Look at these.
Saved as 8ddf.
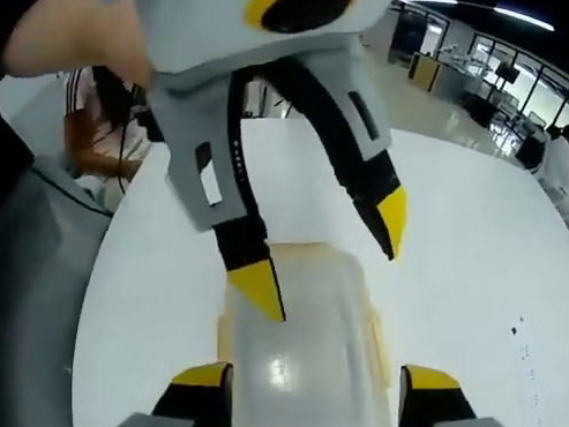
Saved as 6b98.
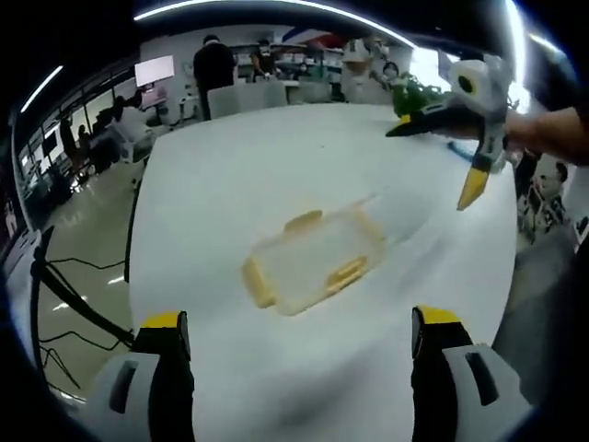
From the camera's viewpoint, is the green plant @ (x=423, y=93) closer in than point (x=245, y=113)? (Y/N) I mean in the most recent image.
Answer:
Y
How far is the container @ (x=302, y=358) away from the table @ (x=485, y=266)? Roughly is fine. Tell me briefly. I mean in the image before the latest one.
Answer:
Approximately 304 mm.
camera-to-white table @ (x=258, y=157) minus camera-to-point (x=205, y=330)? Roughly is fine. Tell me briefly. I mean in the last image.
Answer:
By about 295 mm.
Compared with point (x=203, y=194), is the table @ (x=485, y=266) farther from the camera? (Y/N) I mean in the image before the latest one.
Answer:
Y
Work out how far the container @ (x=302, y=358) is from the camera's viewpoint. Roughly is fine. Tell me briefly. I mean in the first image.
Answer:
Looks like 198 mm.
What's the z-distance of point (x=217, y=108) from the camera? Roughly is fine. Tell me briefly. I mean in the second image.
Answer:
Close to 805 mm.
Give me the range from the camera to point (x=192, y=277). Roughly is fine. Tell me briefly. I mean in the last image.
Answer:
Around 230 mm.
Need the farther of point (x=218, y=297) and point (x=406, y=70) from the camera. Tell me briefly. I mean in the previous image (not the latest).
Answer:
Point (x=406, y=70), I'd say.
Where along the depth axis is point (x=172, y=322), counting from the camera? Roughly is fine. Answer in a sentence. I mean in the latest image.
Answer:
I'd say 76 mm.
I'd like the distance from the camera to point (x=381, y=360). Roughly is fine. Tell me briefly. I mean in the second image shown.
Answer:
Approximately 159 mm.
